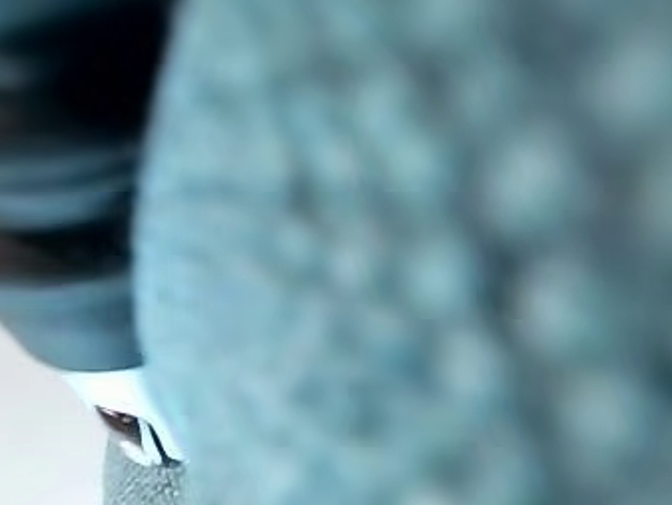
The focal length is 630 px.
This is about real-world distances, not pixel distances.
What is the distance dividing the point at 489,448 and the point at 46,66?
4.8cm

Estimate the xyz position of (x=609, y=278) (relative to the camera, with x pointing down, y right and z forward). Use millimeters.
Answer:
(1, 15, 34)

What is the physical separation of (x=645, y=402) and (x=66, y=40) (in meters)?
0.052

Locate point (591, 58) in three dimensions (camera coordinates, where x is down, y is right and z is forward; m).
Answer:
(-0.010, 0.014, 0.035)

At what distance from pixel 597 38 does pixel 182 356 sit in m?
0.041

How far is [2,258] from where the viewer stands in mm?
73

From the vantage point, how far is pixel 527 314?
3.6 centimetres

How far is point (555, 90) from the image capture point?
3.6 cm

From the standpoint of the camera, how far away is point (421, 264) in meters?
0.040

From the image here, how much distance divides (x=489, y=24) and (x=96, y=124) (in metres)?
0.038

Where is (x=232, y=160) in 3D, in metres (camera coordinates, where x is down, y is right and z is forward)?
(-0.007, -0.008, 0.051)

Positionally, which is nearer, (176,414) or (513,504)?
(513,504)

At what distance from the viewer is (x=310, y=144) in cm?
4.5

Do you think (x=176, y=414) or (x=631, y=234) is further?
(x=176, y=414)

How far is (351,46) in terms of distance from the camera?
4.3 cm

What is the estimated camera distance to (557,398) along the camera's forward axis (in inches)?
1.35

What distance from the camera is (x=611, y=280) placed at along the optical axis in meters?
0.034

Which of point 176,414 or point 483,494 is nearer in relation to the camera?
point 483,494

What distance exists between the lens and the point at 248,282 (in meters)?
0.050
